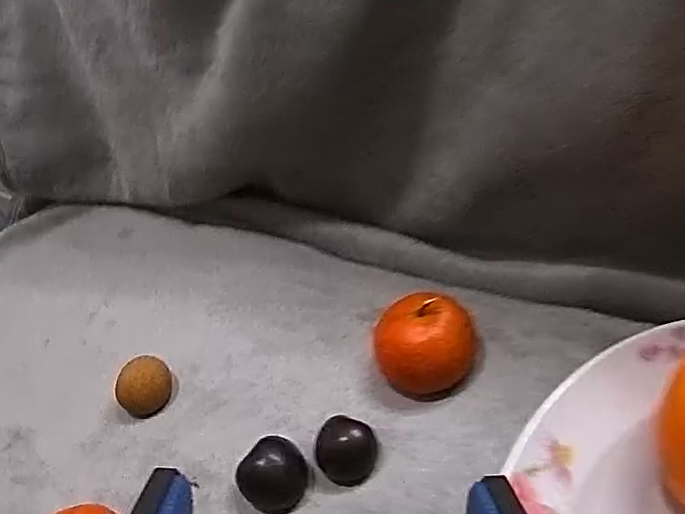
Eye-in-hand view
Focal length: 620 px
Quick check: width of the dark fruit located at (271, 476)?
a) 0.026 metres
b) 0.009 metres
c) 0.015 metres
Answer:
a)
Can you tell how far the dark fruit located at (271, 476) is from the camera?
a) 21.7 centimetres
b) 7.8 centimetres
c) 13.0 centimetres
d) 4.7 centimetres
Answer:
a)
